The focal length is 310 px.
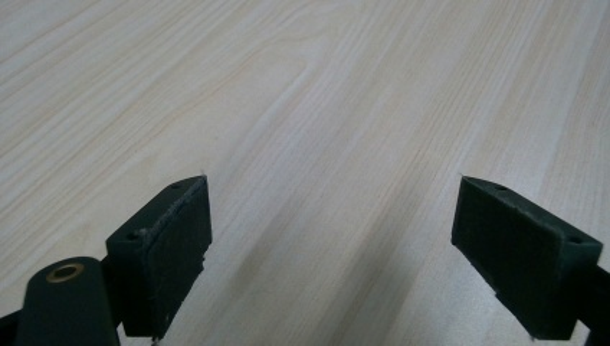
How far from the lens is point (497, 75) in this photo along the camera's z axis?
160mm

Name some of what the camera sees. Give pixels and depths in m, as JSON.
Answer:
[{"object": "bare counter", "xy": [302, 94], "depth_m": 0.156}]

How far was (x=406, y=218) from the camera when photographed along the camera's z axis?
0.421 feet

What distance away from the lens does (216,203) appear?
132 mm

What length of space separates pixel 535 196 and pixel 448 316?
66 mm

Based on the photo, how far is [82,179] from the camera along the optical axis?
0.137 meters

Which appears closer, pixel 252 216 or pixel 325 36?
pixel 252 216

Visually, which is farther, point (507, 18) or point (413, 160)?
point (507, 18)

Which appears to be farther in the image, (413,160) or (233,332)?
(413,160)

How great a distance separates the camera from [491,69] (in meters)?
0.162

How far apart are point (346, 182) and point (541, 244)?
0.252ft

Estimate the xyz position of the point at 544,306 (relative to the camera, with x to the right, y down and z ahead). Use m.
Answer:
(0.052, 0.029, 0.066)

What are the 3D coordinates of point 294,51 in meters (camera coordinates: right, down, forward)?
(-0.005, -0.066, 0.169)

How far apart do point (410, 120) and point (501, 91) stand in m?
0.051

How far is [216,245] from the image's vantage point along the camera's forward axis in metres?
0.124

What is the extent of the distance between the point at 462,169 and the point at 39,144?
19.5 centimetres

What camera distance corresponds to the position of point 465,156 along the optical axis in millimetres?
140

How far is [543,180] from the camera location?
0.135m
